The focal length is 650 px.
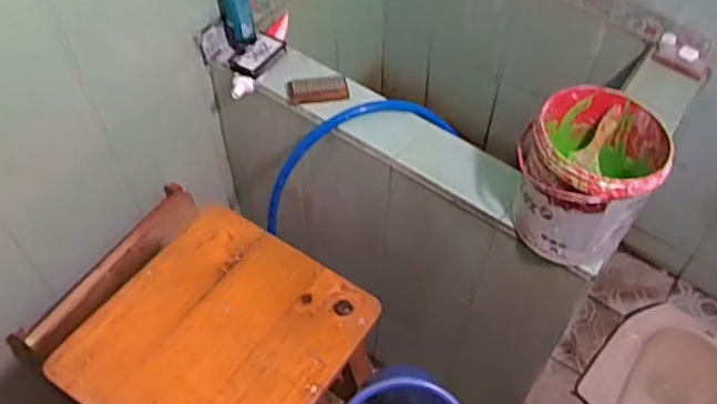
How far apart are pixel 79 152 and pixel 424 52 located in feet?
3.129

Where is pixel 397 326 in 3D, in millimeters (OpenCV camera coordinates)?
(94, 297, 1533)

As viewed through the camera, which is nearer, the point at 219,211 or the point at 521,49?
the point at 219,211

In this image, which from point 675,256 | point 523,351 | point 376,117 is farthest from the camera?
point 675,256

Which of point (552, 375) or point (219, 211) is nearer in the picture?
point (219, 211)

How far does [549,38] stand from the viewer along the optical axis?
4.724 feet

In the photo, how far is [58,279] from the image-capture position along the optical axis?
1163 mm

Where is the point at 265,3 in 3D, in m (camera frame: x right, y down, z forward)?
(-0.176, -0.379, 1.274)

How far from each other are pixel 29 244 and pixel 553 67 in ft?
3.708

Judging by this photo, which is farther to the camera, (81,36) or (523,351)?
(523,351)

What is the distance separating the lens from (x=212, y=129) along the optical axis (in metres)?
1.321

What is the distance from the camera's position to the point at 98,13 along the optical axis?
38.22 inches

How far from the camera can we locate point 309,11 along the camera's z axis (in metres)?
1.363

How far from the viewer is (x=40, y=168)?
103.6cm

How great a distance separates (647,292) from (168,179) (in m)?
1.225

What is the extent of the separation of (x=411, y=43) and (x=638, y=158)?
92.5 cm

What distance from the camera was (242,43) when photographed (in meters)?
1.190

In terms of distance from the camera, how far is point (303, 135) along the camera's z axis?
3.853ft

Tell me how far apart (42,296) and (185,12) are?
1.767ft

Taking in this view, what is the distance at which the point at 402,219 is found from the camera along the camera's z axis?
118.1 centimetres

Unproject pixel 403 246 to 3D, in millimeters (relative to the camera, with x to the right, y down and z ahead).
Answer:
(90, 88, 1262)

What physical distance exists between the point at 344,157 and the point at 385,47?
2.421ft

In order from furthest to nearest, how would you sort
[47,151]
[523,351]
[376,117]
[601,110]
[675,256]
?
[675,256] > [523,351] > [376,117] > [47,151] > [601,110]
